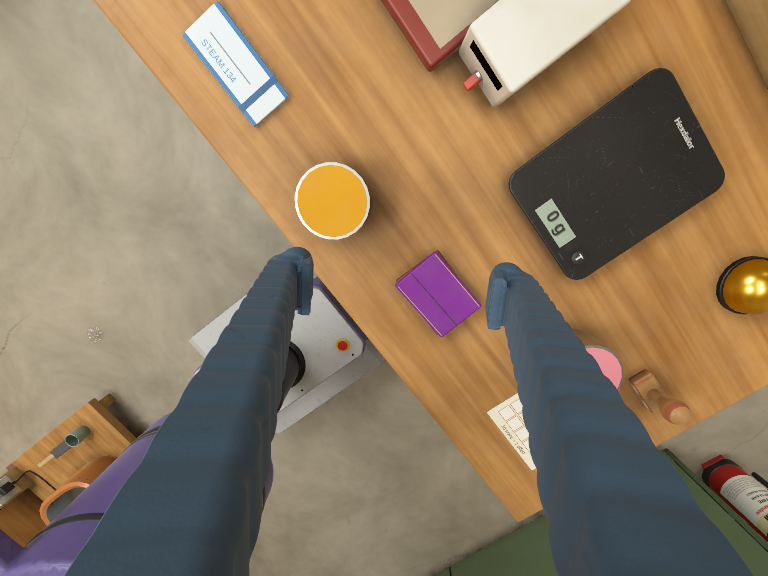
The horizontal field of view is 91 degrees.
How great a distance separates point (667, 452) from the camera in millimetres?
1587

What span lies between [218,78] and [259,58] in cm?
5.7

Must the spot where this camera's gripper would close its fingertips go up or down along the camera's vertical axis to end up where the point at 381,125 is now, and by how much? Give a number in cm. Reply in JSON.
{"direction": "up", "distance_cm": 20.2}

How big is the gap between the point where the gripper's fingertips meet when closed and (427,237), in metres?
0.223

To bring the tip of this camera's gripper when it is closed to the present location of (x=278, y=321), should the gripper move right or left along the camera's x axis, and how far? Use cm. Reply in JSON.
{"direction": "left", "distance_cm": 5.7}

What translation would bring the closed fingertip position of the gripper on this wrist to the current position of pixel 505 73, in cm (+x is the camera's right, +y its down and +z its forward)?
(11.1, -21.6, 8.5)

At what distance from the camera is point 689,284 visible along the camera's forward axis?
51.7cm

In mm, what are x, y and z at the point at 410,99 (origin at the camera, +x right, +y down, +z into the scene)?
(33, -233, 470)

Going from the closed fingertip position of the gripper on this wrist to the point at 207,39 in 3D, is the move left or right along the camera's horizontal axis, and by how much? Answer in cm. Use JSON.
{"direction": "left", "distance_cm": 22.4}

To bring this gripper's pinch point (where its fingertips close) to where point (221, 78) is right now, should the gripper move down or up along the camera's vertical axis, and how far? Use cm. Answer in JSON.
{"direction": "up", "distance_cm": 25.4}

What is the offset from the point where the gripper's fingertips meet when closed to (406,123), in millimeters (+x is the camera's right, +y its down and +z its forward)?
(15, -204, 174)

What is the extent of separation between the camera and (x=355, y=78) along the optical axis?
0.466 m

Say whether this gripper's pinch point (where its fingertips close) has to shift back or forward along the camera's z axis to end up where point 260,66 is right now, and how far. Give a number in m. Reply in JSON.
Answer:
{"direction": "forward", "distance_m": 0.158}

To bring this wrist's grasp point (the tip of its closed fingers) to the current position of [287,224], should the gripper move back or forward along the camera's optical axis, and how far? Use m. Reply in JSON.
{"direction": "forward", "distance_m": 0.210}

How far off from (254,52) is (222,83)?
0.177 ft

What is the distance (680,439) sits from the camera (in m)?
1.597

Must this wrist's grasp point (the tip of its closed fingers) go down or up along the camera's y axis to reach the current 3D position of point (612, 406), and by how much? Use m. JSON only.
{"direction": "down", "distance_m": 0.036}

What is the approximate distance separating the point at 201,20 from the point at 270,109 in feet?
0.404

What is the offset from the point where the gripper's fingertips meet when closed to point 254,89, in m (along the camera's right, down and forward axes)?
(-0.172, -0.241, 0.165)

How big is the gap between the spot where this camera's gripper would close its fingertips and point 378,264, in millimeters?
223
